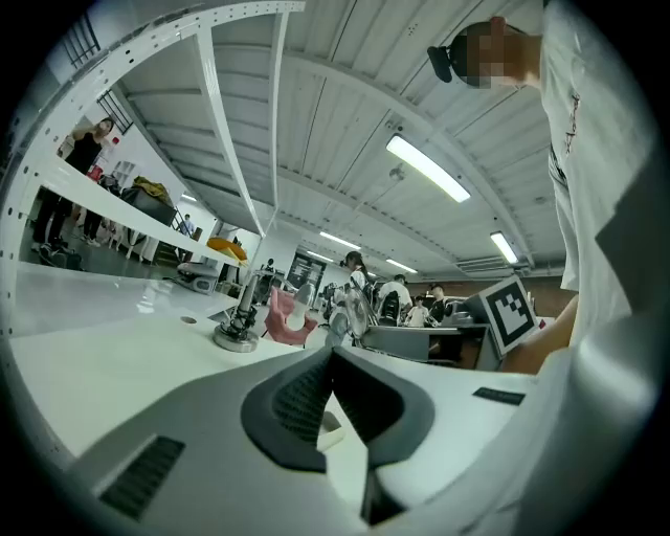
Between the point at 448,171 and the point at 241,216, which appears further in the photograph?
the point at 448,171

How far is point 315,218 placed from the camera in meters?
4.23

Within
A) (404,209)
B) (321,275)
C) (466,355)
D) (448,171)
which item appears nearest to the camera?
(466,355)

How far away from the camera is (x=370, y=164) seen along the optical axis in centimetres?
204.3

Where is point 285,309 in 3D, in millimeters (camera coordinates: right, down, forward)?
(-704, 655, 2270)

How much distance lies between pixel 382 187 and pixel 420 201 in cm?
69.7

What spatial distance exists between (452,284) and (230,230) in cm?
581.6

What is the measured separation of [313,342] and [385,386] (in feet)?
10.52

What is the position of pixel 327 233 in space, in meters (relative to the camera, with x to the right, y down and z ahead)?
(-0.139, -0.865, 4.225)

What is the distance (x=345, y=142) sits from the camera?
1.79 m

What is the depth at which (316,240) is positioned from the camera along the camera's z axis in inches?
175.73

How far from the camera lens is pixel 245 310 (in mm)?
451

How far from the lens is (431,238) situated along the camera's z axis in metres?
3.32

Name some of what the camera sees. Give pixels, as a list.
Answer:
- glasses (354,315)

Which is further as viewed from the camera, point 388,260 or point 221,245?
point 388,260

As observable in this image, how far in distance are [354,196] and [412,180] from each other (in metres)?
1.14

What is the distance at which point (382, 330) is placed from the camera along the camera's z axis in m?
0.15

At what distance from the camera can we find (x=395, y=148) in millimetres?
1300
